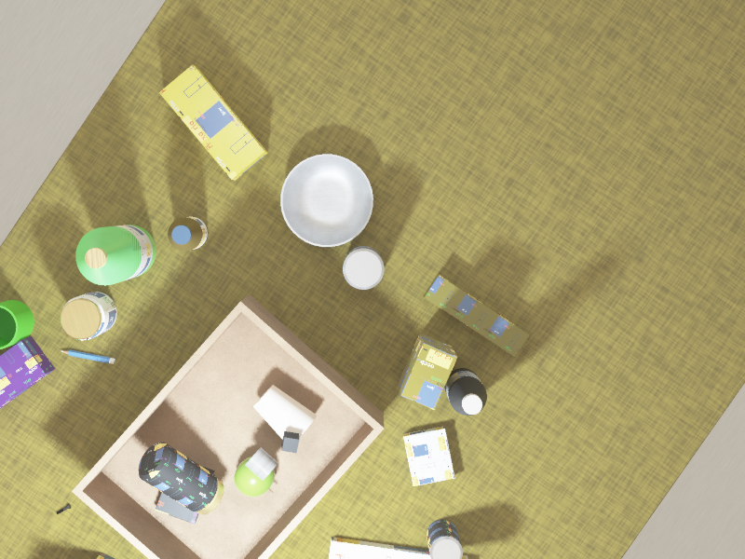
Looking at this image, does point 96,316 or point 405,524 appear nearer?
point 96,316

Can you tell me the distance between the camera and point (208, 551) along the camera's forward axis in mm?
2462

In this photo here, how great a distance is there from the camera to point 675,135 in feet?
7.98

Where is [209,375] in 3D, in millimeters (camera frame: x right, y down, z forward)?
(-274, 162, 2446)

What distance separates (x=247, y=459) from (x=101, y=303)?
0.35 metres

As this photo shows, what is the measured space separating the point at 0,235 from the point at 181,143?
0.91 meters

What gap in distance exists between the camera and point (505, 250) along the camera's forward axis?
2440mm

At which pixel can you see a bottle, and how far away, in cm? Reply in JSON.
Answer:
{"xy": [115, 253], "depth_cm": 216.6}

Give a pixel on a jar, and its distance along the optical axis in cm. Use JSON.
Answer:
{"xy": [88, 316], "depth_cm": 230.4}

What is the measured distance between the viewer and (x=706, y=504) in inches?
126.96

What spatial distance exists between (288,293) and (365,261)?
0.19 meters

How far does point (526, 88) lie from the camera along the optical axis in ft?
7.96

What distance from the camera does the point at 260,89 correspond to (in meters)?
2.42

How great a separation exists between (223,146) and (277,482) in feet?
1.87

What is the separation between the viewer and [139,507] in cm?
244.4

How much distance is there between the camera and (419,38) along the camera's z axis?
2.42m

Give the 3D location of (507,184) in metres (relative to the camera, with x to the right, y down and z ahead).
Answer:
(0.226, -0.159, 2.434)
